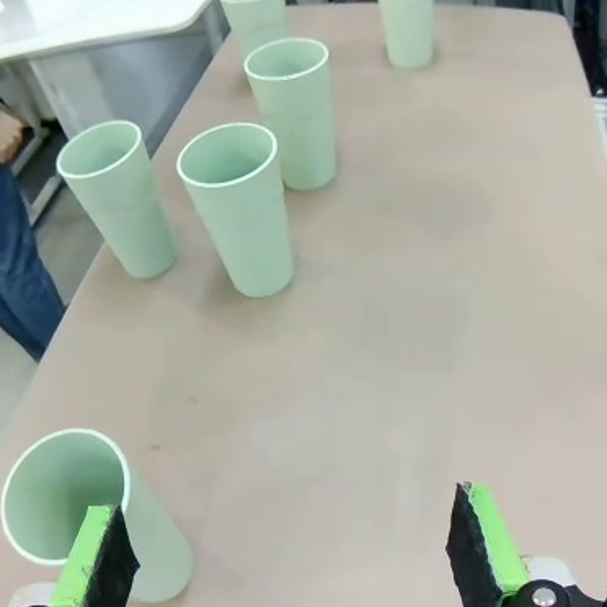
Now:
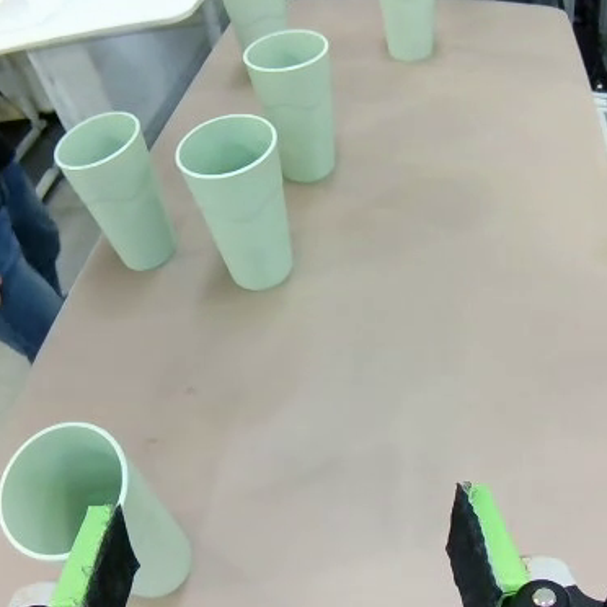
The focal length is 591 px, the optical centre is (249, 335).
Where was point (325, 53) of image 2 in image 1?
[325, 61]
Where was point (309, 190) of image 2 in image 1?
[310, 197]
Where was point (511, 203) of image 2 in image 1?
[511, 209]
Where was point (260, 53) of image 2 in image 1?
[260, 61]
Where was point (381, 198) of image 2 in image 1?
[381, 205]
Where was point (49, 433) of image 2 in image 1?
[52, 439]
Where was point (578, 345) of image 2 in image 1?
[577, 350]
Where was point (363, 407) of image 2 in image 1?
[363, 412]
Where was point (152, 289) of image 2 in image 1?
[154, 296]
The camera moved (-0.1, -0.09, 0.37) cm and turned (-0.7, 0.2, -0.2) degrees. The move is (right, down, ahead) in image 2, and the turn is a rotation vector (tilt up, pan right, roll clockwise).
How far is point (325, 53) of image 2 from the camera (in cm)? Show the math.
In image 1: (325, 61)
Lens distortion: too large to triangulate
Depth by eye: about 55.6 cm
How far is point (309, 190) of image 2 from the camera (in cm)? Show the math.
In image 1: (310, 197)
Lens distortion: small
With the camera's turn undone = (310, 197) rotated by (0.7, -0.2, 0.2) degrees = (309, 190)
Disparity in x = 309 - 309 = 0 px, too small to triangulate
Depth by eye: about 67.2 cm
